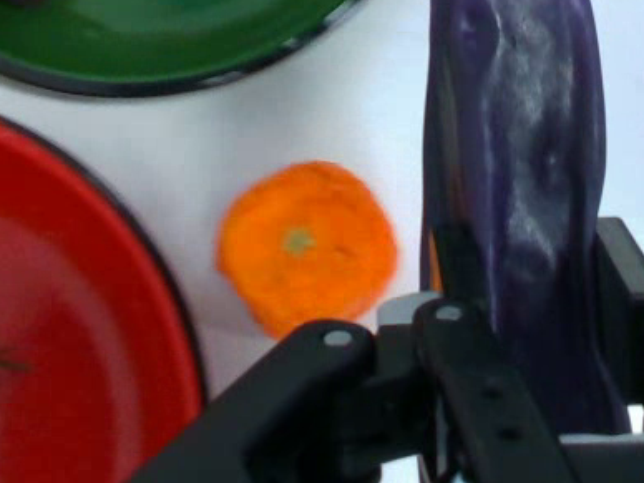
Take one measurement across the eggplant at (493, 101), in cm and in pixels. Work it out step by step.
Real size ~ 3.5 cm
Endpoints: (427, 106), (603, 93)
Apparent size = sqrt((603 - 427)**2 + (106 - 93)**2) = 176 px
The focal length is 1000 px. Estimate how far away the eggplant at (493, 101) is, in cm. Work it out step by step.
Depth = focal length * real size / apparent size = 1000 * 3.5 / 176 = 19.9 cm
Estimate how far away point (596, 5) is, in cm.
38.2
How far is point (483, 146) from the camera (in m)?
0.184
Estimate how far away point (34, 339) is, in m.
0.355
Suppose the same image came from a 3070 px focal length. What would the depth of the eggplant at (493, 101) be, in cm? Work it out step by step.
Depth = focal length * real size / apparent size = 3070 * 3.5 / 176 = 61.1 cm
